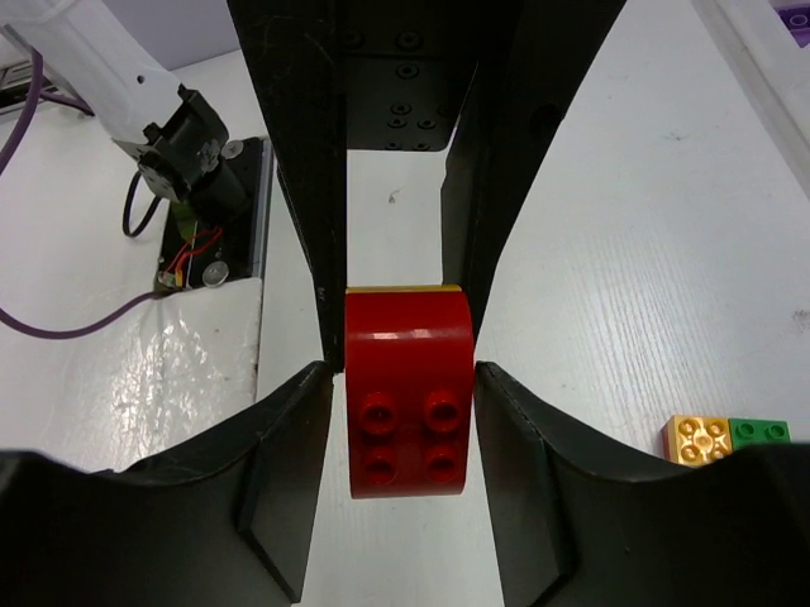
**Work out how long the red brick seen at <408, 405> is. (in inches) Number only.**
2

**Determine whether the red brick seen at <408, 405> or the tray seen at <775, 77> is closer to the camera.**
red brick

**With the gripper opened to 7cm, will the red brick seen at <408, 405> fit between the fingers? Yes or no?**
yes

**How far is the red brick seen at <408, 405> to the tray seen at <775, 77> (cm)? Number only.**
49

